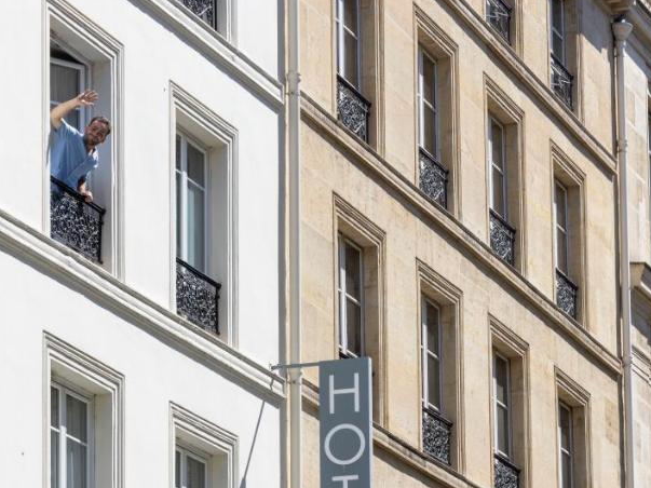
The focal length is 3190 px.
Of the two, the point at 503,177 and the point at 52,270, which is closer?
the point at 52,270

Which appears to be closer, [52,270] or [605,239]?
[52,270]

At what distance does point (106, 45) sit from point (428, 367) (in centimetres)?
784

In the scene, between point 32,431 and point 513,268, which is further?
point 513,268

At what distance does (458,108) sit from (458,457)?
3.84m

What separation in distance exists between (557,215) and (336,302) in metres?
7.71

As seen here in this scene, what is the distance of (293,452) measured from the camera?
1127 inches

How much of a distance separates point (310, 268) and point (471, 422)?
14.0ft

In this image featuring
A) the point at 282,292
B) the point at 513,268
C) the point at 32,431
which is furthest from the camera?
the point at 513,268

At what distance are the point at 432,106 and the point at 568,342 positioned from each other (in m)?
4.18

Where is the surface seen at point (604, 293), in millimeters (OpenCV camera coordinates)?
(3346, 590, 38290)

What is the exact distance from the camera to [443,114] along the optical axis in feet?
111

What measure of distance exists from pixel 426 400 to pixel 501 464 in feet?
6.82

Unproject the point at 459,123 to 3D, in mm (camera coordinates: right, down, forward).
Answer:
(1426, -1283, 34001)

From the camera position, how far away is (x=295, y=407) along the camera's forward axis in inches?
1130

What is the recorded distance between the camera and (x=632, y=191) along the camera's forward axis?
39548 millimetres

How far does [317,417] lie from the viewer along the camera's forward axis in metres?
29.1

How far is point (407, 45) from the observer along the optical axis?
32832mm

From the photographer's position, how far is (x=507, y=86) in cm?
3575

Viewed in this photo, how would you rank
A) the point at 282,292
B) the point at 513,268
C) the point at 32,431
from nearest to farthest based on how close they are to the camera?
the point at 32,431
the point at 282,292
the point at 513,268

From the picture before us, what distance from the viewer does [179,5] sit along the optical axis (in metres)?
27.3

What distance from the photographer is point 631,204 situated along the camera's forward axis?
39484 millimetres

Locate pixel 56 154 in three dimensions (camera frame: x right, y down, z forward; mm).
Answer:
(-2124, -704, 25268)
